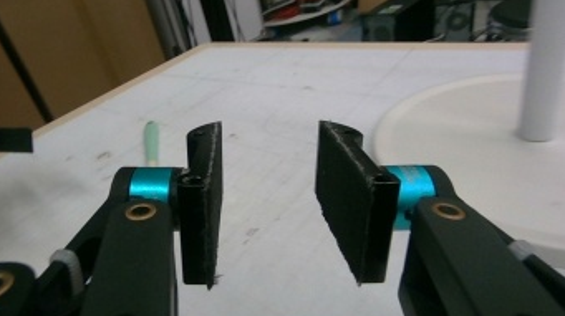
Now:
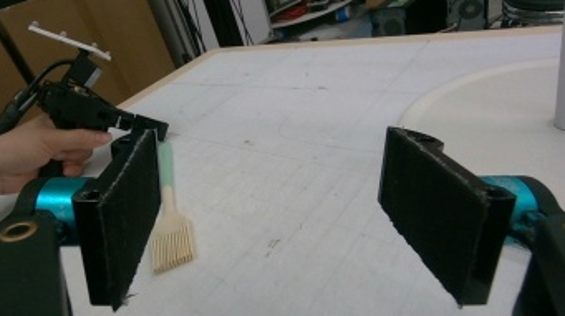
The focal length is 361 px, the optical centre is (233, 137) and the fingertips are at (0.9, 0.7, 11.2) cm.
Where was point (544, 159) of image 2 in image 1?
[504, 165]
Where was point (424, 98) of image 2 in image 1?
[404, 103]
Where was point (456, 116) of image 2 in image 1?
[430, 121]
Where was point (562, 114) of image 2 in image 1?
[525, 125]
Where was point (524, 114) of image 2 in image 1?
[492, 124]
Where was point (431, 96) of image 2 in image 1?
[410, 102]
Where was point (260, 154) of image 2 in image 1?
[245, 148]
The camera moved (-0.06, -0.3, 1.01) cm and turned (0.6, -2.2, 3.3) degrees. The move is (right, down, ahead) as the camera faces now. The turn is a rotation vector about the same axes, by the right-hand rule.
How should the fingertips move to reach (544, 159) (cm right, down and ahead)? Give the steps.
Match in image 1: (504, 165)
Lens distortion: small
With the camera's turn undone = (504, 165) rotated by (-0.6, 2.2, -3.3) degrees = (528, 153)
Parallax in x = 528 - 544 = -16 px
Pixels from centre = 528 - 233 = 295 px
Depth = (focal length * move right - pixels from centre * move ahead) / parallax = (361 * (-0.06) - 295 * 1.01) / (-16) = (-21.66 - 297.95) / (-16) = -319.61 / (-16) = 20.0 cm
Right of the camera ~ 17.4 cm
Down from the camera ~ 1.2 cm
From the fingertips = (right, down, depth) - fingertips = (17.4, 1.2, 20.0) - (0.9, 0.7, 11.2) = (16.5, 0.5, 8.8) cm
Between the fingers? no
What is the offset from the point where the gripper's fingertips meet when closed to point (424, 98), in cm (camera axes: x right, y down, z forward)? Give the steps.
Match in image 1: (404, 103)
Lens distortion: small
With the camera's turn undone = (404, 103) rotated by (-0.6, 2.2, -3.3) degrees = (419, 96)
Parallax in x = 419 - 424 = -5 px, too small to triangulate
Estimated depth ~ 30.6 cm
Right of the camera = (x - centre x) * depth / focal length = (424 - 233) * 30.6 / 361 = 16.2 cm
Down from the camera = (y - centre y) * depth / focal length = (98 - 137) * 30.6 / 361 = -3.3 cm
From the fingertips = (right, down, depth) - fingertips = (16.2, -3.3, 30.6) - (0.9, 0.7, 11.2) = (15.3, -4.0, 19.4) cm
Between the fingers? no
